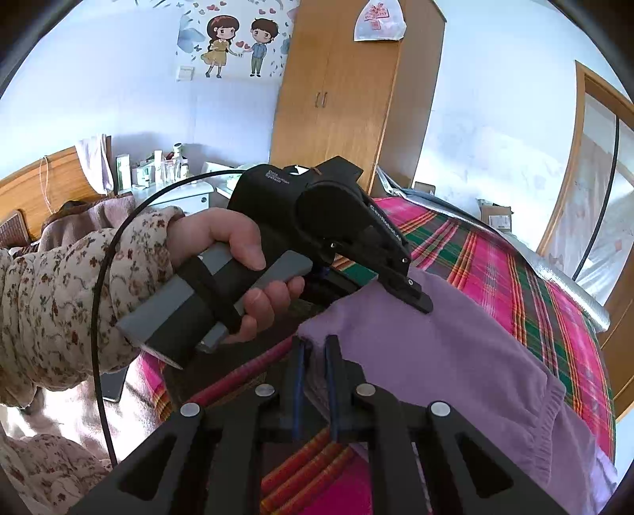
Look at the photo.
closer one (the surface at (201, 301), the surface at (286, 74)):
the surface at (201, 301)
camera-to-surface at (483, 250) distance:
480 mm
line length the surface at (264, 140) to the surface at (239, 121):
251 mm
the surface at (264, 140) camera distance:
1453 mm
